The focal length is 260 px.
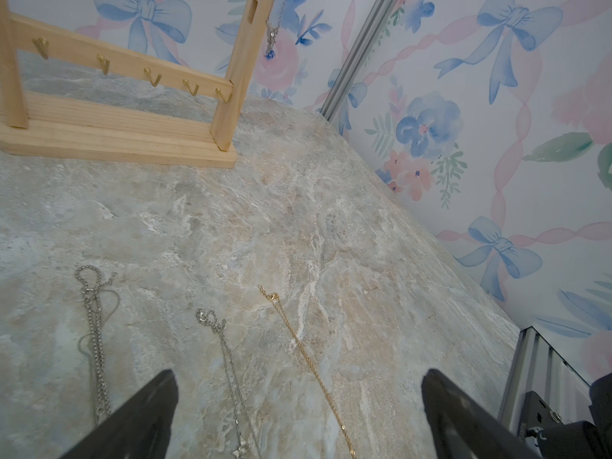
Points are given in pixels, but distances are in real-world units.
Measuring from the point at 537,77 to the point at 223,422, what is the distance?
70.3 cm

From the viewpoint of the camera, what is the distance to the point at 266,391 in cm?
20.9

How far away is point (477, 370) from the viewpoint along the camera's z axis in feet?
1.181

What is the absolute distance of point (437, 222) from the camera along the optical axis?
638 mm

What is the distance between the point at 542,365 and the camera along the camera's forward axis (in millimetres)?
456

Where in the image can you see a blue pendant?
[269, 53]

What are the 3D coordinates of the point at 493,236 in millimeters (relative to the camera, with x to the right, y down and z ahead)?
(406, 16, 562)

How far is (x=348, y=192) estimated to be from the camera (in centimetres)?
52.5

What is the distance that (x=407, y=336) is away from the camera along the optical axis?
1.100 ft

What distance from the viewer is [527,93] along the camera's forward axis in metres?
0.501

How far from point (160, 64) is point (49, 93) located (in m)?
0.149

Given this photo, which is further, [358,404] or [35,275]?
[358,404]

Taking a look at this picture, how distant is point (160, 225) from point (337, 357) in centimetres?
22.1

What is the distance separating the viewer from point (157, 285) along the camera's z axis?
0.220m

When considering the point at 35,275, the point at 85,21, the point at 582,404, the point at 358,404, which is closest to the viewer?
the point at 35,275

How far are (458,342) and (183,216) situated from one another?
41.1 cm

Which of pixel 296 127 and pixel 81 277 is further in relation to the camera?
pixel 296 127

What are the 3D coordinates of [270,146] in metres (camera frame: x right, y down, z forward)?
(-0.069, -0.147, 0.490)
